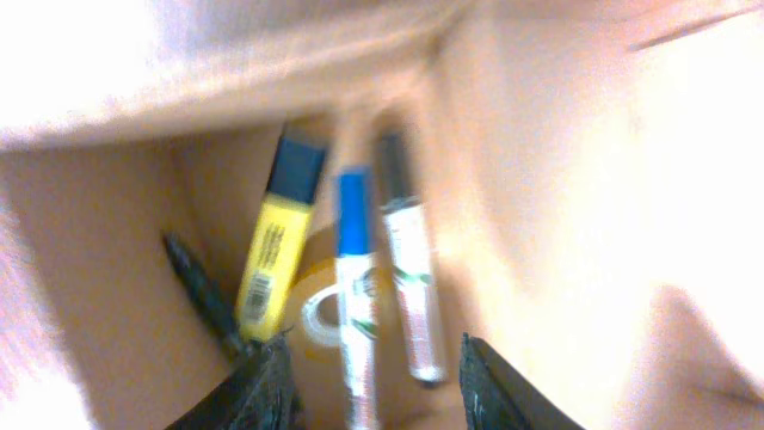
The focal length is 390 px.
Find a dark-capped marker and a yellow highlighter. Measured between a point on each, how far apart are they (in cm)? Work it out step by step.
Dark-capped marker: at (412, 287), depth: about 20.9 cm
Yellow highlighter: at (277, 244), depth: about 19.8 cm
Difference across the image: about 7.4 cm
Depth difference = 20.9 - 19.8 = 1.1 cm
Distance = sqrt(difference across the image^2 + depth difference^2) = sqrt(7.4^2 + 1.1^2) = 7.5 cm
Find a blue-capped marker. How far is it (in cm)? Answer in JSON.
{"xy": [355, 300], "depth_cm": 19.3}
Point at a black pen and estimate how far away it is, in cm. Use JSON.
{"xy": [201, 293], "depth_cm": 19.1}
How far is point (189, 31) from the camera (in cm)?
19.7
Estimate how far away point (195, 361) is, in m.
0.183
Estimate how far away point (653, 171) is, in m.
0.187
